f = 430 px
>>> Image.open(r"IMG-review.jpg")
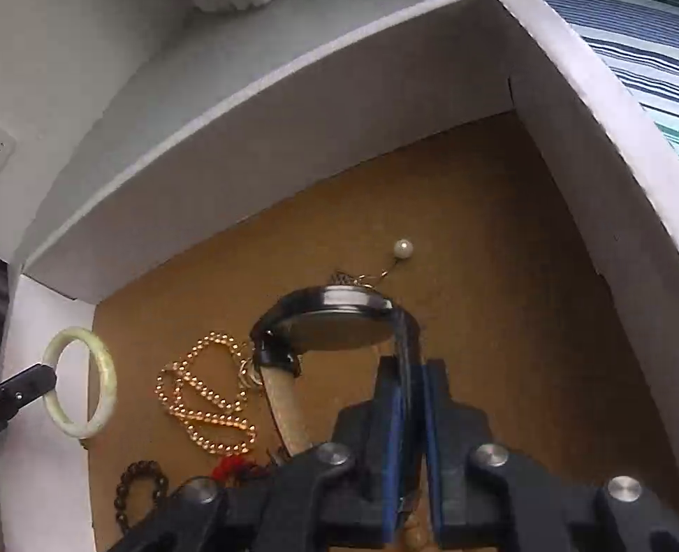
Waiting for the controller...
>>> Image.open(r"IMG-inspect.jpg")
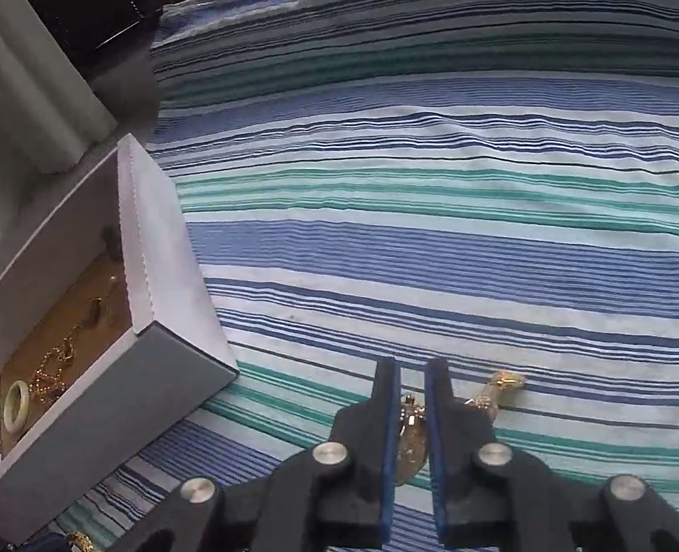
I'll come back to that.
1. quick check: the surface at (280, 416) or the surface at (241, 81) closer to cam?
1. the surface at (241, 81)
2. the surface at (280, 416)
2
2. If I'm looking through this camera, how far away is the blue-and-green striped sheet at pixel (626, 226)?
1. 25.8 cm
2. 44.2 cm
1
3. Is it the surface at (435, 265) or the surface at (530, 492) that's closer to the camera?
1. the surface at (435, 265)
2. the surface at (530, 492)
2
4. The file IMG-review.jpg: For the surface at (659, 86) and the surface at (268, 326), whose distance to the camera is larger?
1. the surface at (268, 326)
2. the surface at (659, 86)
2
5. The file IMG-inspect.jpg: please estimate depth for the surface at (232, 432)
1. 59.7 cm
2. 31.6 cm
2
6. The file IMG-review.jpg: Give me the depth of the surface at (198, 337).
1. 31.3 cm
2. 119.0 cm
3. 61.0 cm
1
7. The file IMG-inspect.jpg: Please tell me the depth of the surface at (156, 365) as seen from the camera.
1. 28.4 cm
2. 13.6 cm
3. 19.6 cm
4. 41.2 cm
1
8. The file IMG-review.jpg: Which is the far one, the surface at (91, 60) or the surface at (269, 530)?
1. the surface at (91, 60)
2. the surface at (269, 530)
1
